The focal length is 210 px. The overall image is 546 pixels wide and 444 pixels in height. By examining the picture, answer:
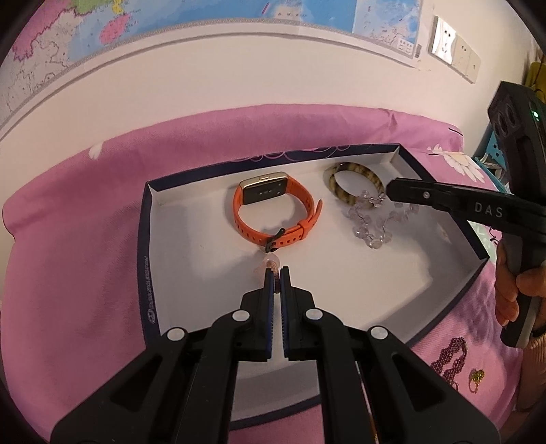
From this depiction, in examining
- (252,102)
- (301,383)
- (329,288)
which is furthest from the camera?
(252,102)

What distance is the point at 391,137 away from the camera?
0.995ft

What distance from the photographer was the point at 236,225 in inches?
6.28

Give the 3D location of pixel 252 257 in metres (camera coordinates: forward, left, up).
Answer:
(0.153, 0.017, -0.028)

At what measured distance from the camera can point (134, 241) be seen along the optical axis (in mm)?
156

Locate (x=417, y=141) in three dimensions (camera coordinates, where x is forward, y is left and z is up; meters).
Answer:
(0.332, -0.289, 0.160)

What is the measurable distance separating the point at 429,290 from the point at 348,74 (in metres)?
0.28

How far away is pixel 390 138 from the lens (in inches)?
11.96

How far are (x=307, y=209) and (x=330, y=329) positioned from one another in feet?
0.38

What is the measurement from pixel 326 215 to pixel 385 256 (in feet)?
0.21

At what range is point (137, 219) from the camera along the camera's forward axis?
17.0cm

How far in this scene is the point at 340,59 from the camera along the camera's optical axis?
0.21 metres

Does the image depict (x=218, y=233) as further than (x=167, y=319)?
Yes

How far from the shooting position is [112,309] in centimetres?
11.6

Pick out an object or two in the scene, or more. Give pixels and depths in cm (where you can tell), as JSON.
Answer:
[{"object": "pink beaded strand", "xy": [271, 265]}, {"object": "orange watch", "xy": [273, 212], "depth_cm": 18.0}]

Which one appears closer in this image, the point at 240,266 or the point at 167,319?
the point at 167,319

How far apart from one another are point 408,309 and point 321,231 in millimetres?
101

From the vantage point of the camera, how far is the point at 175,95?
0.608 ft
